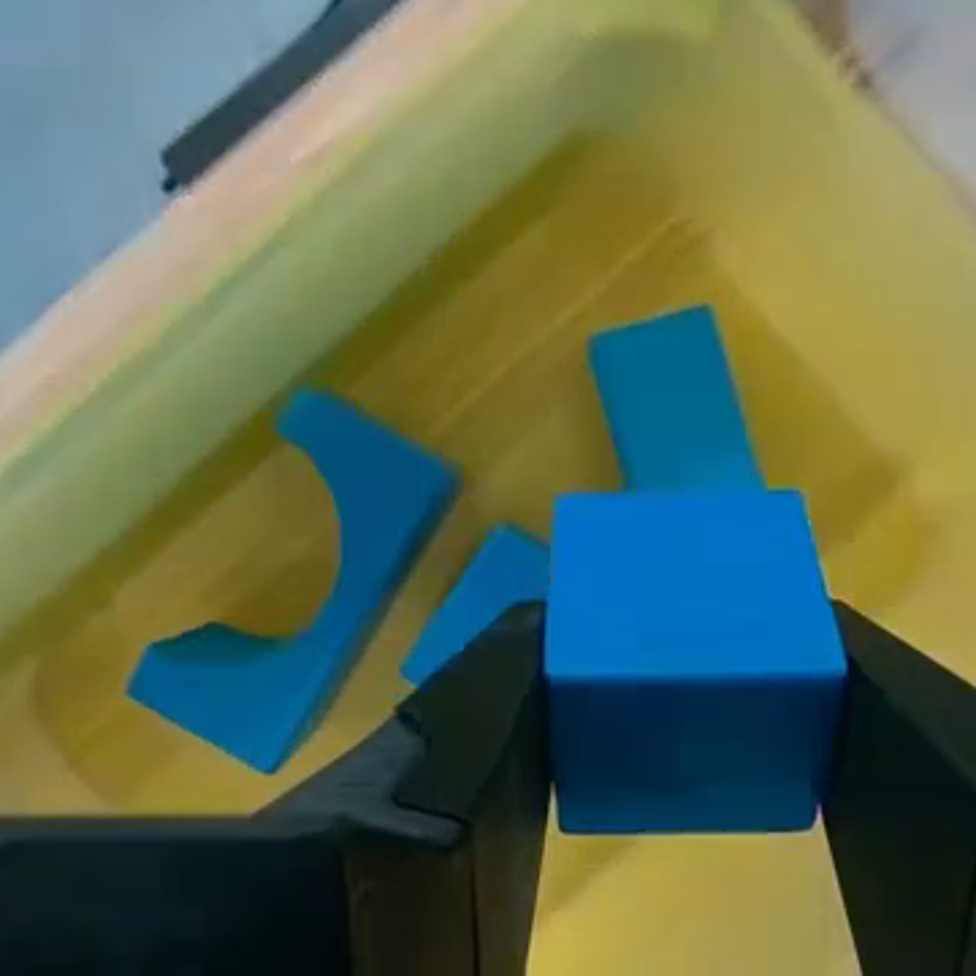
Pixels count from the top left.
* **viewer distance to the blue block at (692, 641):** 8.7 cm
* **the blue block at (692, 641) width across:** 2.9 cm
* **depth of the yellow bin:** 17.2 cm
